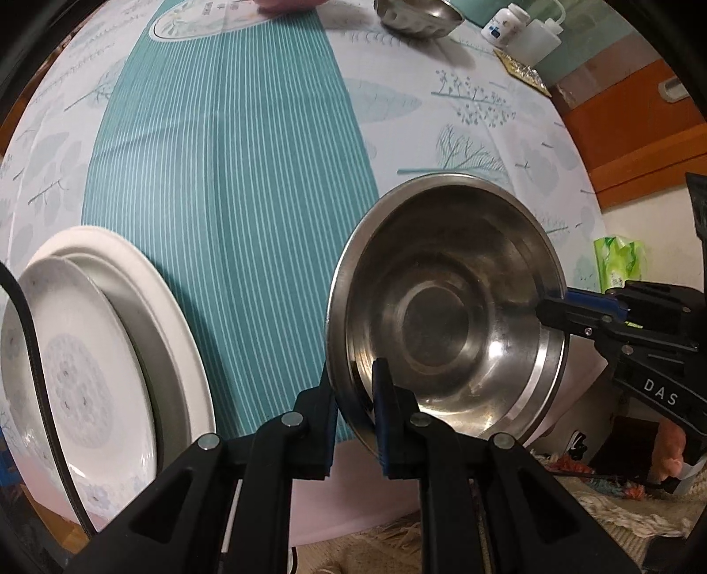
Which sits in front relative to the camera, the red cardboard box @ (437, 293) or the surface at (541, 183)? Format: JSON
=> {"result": null}
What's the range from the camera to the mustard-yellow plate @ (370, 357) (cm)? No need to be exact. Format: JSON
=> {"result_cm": null}
depth from camera for the surface at (396, 99)
[cm] No need to be exact. Format: JSON
=> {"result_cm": 19}
Work out how far the surface at (163, 148) is from the camera's viewpoint. [cm] No need to be exact. Format: JSON
=> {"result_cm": 14}
